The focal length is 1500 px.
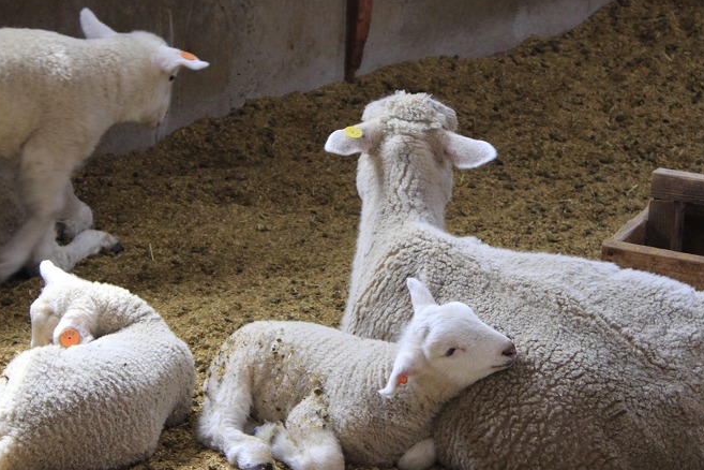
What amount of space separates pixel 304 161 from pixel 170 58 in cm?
119

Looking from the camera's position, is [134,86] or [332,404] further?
[134,86]

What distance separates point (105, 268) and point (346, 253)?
3.08 feet

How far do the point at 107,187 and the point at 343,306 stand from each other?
1535 millimetres

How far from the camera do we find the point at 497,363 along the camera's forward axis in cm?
406

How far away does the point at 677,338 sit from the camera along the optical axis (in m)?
4.14

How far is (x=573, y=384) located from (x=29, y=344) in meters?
1.98

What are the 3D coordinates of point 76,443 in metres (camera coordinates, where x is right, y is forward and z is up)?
(-0.76, 4.18, -0.58)

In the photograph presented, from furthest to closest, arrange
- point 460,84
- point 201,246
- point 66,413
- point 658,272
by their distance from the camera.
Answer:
point 460,84, point 201,246, point 658,272, point 66,413

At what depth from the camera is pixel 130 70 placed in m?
5.74

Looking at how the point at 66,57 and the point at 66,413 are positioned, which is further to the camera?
the point at 66,57

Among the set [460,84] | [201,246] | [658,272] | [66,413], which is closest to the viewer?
[66,413]

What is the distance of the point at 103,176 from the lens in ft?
21.6

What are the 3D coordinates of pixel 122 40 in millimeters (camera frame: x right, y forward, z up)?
(-885, 5825, 752)

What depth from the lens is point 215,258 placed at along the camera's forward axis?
19.3 feet

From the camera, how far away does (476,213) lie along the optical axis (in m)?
6.39

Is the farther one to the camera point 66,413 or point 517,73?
point 517,73

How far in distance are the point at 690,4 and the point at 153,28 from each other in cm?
393

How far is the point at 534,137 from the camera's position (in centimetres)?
732

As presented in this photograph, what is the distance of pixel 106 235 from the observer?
5.94 metres

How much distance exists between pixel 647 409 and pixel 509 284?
565 mm

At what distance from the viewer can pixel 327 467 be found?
422cm

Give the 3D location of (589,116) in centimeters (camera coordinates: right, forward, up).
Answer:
(121, 760, 60)
